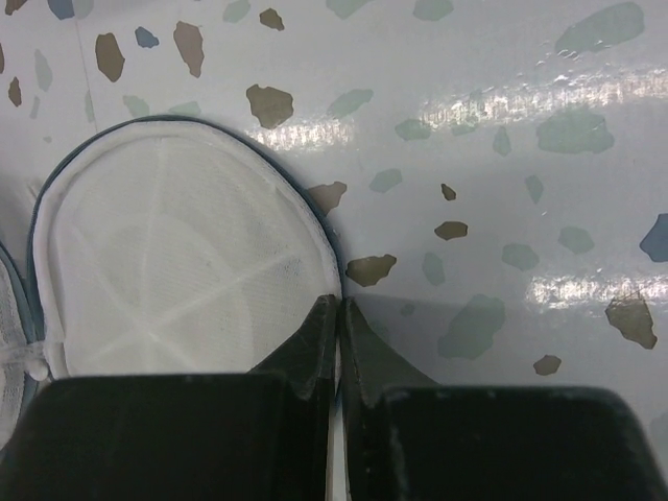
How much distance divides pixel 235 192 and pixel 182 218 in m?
0.028

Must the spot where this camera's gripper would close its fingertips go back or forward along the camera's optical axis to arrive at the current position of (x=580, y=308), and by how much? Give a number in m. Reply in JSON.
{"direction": "back", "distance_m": 0.024}

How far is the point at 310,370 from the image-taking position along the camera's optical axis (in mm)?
82

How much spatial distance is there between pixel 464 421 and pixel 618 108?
0.118 m

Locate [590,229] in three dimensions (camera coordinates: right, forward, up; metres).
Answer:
(0.074, 0.121, 0.008)

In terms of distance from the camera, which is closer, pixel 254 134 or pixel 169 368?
pixel 254 134

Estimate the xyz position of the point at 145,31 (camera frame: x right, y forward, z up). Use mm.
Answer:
(-77, 159, 88)

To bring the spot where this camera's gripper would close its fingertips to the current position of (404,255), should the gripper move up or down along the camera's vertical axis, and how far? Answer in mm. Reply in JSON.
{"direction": "up", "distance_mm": 18}

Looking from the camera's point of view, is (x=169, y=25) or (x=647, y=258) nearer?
(x=647, y=258)

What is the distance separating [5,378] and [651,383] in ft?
0.888

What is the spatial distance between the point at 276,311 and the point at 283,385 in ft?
0.394

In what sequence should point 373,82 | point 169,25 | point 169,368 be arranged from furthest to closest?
point 169,368
point 169,25
point 373,82

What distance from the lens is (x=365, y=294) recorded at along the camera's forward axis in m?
0.149

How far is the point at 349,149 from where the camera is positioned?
0.141 meters

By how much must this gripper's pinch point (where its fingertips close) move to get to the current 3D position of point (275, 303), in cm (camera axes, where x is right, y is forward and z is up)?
(-2.4, 0.9, 0.0)

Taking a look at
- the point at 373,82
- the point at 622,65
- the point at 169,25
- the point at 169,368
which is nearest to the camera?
the point at 622,65

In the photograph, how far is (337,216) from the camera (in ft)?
0.482

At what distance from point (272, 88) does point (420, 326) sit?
0.099 m

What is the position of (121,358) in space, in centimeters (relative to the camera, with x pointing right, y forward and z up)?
(-10.2, 18.9, -4.7)

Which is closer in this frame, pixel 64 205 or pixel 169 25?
pixel 169 25

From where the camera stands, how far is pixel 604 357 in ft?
0.414

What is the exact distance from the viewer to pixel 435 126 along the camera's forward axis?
0.130 m

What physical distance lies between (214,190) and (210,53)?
50 millimetres

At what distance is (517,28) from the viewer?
117 mm

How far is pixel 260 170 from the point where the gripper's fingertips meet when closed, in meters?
0.057

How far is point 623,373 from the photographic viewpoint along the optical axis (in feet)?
0.410

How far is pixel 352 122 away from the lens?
0.139m
